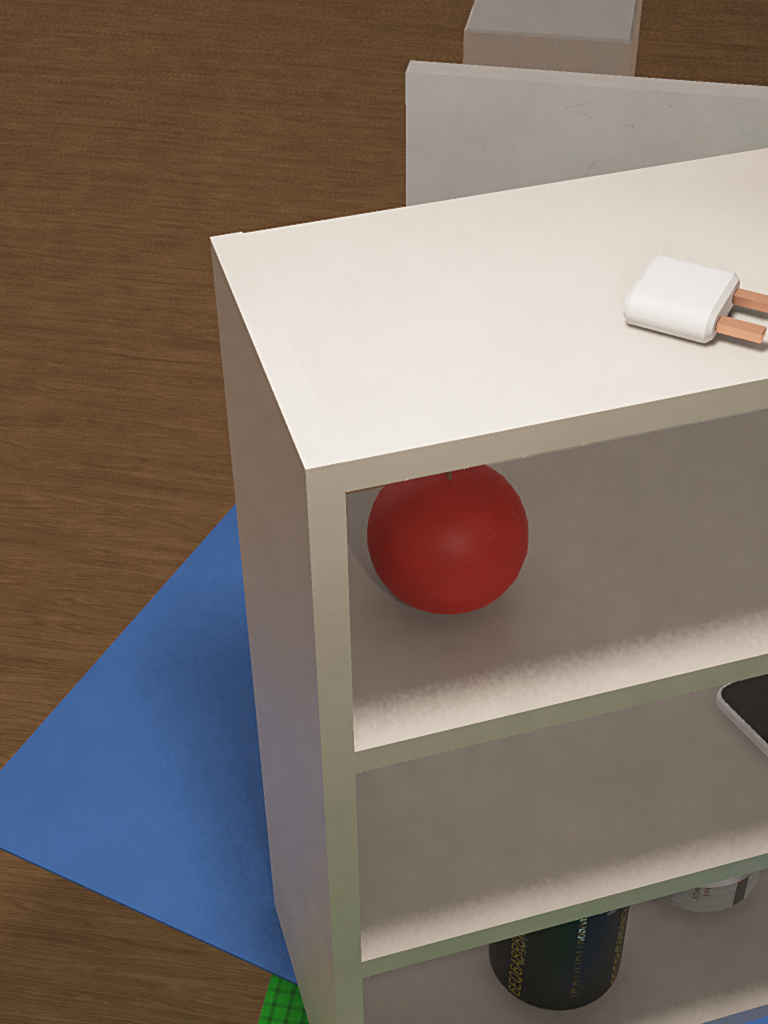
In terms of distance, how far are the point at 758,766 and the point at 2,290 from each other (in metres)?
2.116

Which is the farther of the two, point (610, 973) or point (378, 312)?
point (610, 973)

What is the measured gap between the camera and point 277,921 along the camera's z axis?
1001 millimetres

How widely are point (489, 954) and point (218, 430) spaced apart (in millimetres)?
1544

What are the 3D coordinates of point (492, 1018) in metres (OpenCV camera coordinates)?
(0.065, 0.306, 0.931)

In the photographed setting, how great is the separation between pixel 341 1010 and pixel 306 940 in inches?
2.90

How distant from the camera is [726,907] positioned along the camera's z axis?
98.2cm

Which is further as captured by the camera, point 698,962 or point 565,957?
point 698,962

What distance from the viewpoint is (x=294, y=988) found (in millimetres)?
967

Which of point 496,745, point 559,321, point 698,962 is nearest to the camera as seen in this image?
point 559,321

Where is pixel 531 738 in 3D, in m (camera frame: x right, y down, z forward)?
(0.085, 0.130, 0.884)

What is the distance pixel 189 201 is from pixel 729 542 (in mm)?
2321

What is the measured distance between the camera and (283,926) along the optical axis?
0.981m

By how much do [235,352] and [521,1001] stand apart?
47.8cm

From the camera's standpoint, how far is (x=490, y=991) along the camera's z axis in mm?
945

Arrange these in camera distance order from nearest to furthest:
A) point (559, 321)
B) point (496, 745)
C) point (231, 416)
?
point (559, 321) < point (231, 416) < point (496, 745)

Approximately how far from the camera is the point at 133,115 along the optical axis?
3208mm

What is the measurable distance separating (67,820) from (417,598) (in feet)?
1.521

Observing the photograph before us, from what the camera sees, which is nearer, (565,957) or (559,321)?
(559,321)

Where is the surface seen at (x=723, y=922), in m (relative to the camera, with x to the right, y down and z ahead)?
(0.216, 0.261, 0.980)

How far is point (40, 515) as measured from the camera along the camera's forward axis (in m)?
2.263

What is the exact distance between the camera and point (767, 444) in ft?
2.706

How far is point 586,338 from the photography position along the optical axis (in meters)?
0.618
